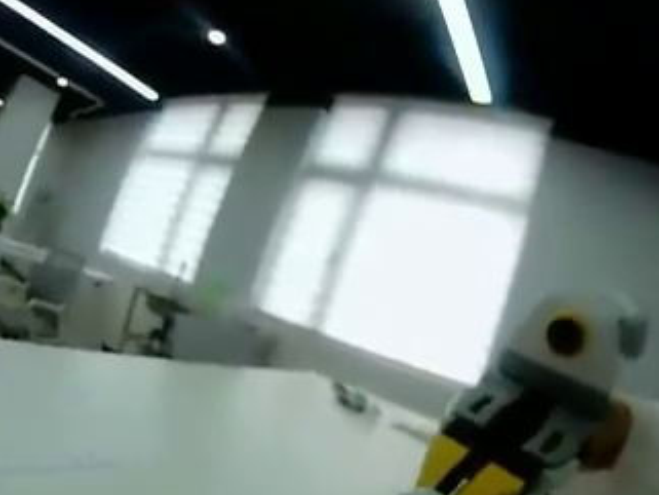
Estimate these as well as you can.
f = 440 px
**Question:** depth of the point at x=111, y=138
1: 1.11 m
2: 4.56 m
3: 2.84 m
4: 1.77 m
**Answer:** 2: 4.56 m

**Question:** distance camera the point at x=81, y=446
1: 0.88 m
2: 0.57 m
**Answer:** 2: 0.57 m

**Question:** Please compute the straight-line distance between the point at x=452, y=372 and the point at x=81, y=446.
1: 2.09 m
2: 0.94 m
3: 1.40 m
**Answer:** 1: 2.09 m

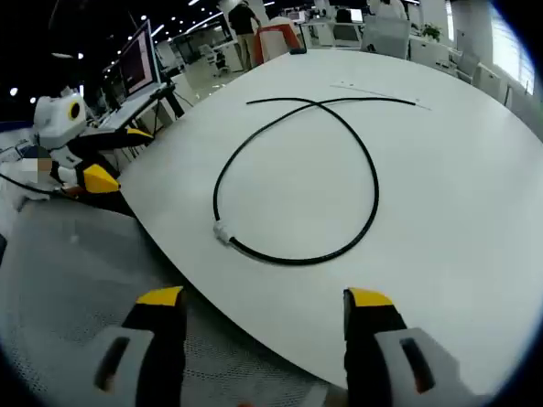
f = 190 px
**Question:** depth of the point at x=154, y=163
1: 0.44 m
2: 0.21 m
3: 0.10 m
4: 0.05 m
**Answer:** 1: 0.44 m

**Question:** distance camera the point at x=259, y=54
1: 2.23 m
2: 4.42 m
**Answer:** 1: 2.23 m

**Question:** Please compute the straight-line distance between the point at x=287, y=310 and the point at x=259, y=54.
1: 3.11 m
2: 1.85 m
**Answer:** 1: 3.11 m

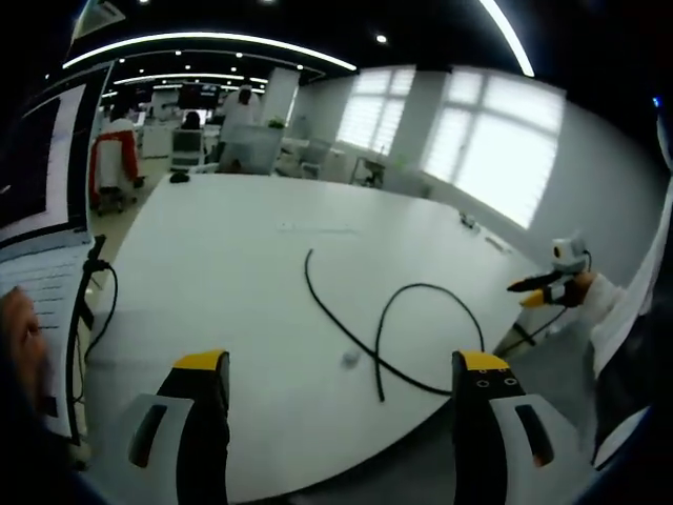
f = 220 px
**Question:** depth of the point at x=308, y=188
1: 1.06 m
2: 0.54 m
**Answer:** 1: 1.06 m

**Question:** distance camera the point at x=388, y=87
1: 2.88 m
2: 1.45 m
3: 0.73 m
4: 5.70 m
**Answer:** 1: 2.88 m

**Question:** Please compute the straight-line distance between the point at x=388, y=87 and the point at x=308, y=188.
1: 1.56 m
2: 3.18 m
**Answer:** 2: 3.18 m

